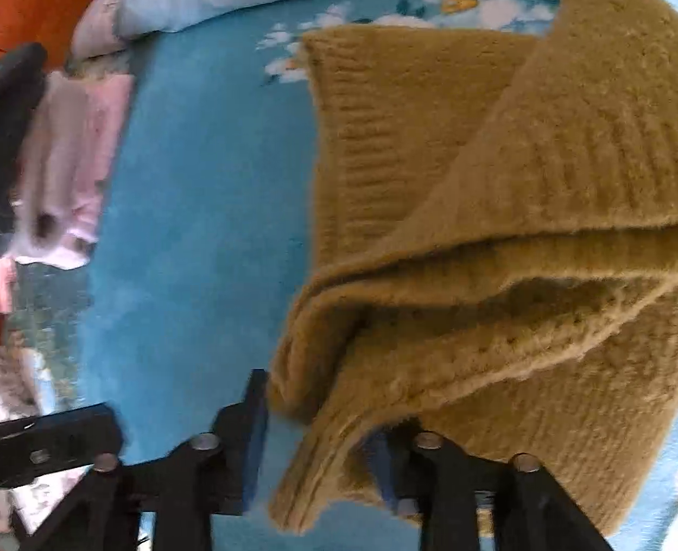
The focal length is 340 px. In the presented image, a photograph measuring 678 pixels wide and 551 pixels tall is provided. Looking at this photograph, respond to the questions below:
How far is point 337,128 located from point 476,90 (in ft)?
0.222

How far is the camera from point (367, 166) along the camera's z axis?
0.133 meters

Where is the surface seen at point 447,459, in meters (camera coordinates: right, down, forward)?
(0.026, 0.042, 0.066)

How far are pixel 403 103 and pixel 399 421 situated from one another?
0.420ft

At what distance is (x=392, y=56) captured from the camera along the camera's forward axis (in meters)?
0.135

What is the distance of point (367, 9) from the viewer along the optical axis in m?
0.195

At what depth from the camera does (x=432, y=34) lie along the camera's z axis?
5.19 inches

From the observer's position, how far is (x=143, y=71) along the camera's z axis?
0.291 metres

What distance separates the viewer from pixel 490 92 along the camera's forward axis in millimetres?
123

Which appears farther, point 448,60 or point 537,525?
point 448,60

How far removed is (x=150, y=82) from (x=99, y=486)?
385 millimetres

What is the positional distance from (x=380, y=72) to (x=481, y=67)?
4.9 cm

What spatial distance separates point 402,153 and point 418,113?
0.89 inches

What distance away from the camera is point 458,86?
0.420 feet

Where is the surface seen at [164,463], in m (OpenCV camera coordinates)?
(-0.039, 0.042, 0.059)

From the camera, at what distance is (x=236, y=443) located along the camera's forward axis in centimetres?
7.3

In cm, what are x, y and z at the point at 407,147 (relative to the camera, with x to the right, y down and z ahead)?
(2.9, -5.3, 13.1)

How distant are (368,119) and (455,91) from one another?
4.3cm

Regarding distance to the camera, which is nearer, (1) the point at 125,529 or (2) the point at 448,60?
(1) the point at 125,529

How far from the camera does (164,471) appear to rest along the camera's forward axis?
2.20 inches
